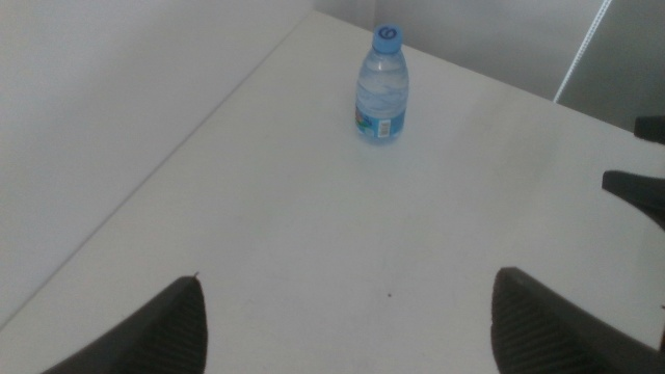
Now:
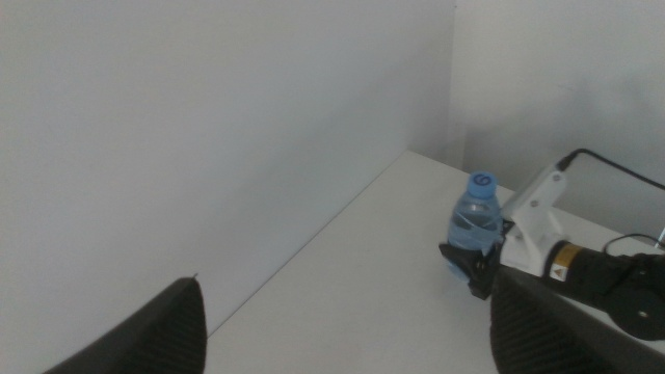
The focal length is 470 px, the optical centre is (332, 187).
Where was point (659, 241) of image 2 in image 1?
[558, 94]
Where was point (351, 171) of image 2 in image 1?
[251, 34]
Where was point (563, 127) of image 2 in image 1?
out of view
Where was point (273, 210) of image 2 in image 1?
[163, 77]
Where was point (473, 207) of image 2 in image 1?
[379, 66]
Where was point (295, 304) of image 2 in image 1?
[200, 179]
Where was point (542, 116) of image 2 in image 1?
out of view
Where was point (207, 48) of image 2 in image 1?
out of view
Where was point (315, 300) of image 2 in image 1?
[221, 173]
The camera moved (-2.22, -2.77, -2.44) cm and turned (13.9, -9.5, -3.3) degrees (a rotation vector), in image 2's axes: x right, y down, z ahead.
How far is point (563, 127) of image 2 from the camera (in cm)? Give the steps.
In image 1: out of view, so can't triangulate
Estimated depth ≈ 79.9 cm
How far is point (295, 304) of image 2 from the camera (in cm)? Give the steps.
In image 1: (200, 179)
Lens distortion: small
With the camera's turn undone = (200, 179) rotated by (-13.9, 9.5, 3.3) degrees = (277, 288)
Shift in x = 277 − 295 = -18 px
Pixels from centre = 277 − 332 = -55 px
Depth = (focal length × move right − pixels from centre × move ahead) / shift = (470 × (-2.22) − (-55) × (-2.44)) / (-18) = (-1043.4 − 134.2) / (-18) = -1177.6 / (-18) = 65.4 cm
